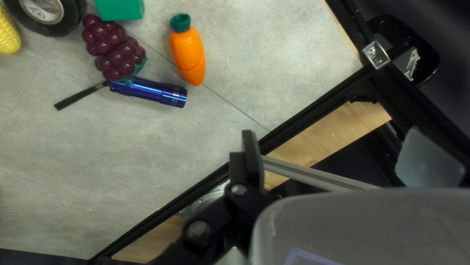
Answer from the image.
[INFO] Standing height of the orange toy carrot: 3.2 centimetres.
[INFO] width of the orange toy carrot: 3.2 centimetres.
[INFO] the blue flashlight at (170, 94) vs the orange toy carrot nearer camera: The orange toy carrot.
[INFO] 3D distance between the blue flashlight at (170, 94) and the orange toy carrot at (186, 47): 7.2 centimetres.
